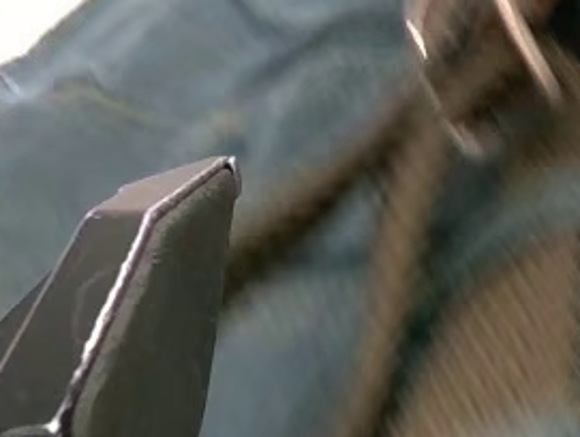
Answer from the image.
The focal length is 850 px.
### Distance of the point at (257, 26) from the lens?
31 centimeters.

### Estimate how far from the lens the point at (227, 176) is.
10 centimeters.

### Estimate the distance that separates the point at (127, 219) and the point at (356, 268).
11 centimeters.

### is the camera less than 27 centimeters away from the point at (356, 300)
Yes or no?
Yes.

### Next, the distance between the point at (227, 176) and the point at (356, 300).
8 centimeters.

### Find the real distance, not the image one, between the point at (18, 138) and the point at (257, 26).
11 centimeters.

